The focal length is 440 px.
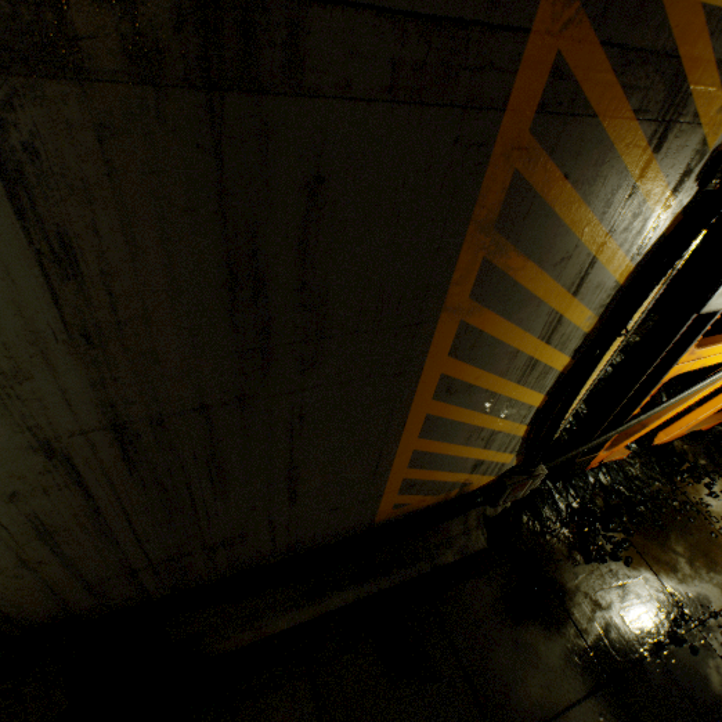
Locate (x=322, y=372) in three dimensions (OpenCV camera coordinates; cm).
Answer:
(-22, 7, 270)

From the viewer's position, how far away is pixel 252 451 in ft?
9.83

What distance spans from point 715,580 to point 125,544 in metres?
7.03

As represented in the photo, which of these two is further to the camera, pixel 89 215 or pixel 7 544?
pixel 7 544

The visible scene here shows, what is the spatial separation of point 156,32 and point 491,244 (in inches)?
69.3

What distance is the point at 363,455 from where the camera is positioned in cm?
358

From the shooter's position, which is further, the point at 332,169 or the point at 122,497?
the point at 122,497

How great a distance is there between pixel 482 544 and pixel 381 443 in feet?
9.85

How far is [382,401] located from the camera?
10.3ft

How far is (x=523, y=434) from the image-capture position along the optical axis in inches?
178

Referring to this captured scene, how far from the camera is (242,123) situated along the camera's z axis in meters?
1.62

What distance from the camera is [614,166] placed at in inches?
94.2

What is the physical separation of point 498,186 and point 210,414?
200cm

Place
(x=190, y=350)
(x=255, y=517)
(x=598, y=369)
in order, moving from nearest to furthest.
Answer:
(x=190, y=350), (x=255, y=517), (x=598, y=369)

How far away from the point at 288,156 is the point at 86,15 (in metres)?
0.69

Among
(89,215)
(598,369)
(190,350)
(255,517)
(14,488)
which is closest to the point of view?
(89,215)

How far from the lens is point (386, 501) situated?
4380 mm

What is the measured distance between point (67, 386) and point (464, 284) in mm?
2108

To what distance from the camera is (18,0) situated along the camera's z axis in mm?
1244

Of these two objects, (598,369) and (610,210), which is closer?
(610,210)

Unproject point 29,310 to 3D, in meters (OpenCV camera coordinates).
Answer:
(-1.29, -0.20, 1.83)

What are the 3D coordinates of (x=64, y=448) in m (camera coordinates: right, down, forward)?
(-1.53, 0.46, 2.39)

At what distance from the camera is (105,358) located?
2101 millimetres
